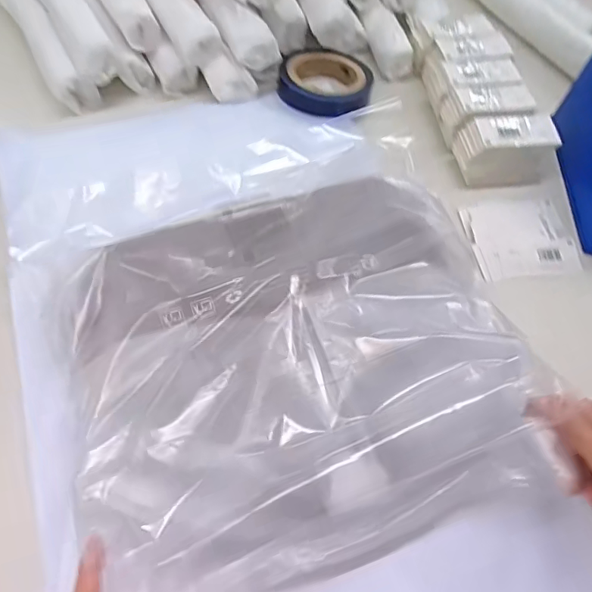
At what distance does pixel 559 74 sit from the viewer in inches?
27.94

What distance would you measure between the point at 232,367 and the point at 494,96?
0.442m

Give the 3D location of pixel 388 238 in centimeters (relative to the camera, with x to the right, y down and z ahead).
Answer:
(7.6, -4.8, 44.0)

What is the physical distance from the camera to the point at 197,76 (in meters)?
0.642

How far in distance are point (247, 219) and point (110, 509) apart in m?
0.234

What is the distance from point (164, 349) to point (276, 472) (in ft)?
0.369

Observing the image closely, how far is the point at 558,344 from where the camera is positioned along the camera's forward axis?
0.912 meters

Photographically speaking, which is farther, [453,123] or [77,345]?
[453,123]

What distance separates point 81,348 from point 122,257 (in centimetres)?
7.4

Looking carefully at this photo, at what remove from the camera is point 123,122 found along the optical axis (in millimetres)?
603

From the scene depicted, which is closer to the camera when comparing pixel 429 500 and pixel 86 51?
pixel 429 500

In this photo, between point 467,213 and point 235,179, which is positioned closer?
point 235,179

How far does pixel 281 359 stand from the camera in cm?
37.7

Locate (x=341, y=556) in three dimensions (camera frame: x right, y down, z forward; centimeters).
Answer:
(3.1, 17.9, 36.7)

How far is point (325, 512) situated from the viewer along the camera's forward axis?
1.185 ft

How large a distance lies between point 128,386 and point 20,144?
37.2cm

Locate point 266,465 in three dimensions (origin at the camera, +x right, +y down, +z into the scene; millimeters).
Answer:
(-20, 112, 354)

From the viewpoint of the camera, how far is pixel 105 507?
32.7 cm

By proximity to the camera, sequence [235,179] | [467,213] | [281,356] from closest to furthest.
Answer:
1. [281,356]
2. [235,179]
3. [467,213]

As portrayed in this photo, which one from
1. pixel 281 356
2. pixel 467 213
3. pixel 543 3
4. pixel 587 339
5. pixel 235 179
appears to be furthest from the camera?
pixel 587 339

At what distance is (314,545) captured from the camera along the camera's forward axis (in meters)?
0.361

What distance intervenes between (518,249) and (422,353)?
232 millimetres

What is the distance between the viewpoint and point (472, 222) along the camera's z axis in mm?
567
